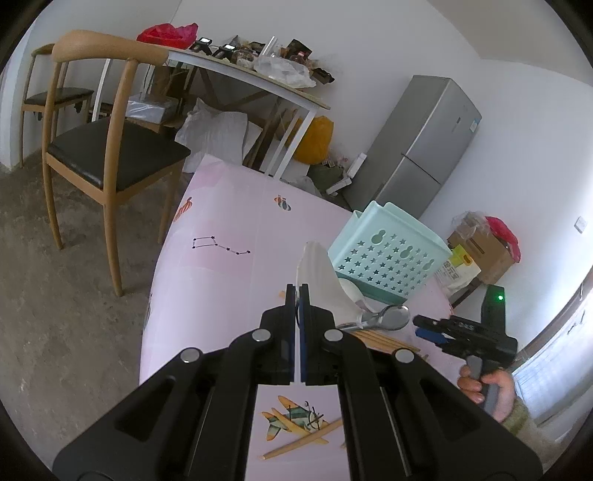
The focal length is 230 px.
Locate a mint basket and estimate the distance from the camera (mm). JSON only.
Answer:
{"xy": [389, 252], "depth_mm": 318}

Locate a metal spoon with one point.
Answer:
(389, 318)

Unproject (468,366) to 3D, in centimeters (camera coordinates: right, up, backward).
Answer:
(24.2, -18.7, -21.4)

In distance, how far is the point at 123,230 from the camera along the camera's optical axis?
0.735 meters

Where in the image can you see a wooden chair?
(108, 148)

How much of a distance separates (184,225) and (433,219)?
2.253 metres

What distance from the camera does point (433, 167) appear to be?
1.736m

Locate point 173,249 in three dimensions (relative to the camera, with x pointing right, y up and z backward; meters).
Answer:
(-0.160, -0.019, -0.262)

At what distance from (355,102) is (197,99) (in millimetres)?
1448

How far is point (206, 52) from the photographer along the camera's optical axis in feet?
3.317

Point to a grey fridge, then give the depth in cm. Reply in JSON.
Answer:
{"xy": [419, 148], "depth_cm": 162.0}

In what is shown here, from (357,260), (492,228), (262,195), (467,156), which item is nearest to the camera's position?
(357,260)

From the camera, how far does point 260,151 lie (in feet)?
5.288

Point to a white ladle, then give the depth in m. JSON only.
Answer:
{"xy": [315, 274], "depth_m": 0.158}

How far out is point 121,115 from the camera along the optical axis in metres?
0.260

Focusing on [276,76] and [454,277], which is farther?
[454,277]

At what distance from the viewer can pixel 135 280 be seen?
62.3 centimetres

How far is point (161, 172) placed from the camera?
51.3 centimetres

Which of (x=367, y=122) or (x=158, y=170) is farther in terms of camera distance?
(x=367, y=122)

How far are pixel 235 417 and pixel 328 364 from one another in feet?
0.122

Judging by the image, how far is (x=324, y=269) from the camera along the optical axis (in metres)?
0.161

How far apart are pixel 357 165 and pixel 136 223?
6.377 feet
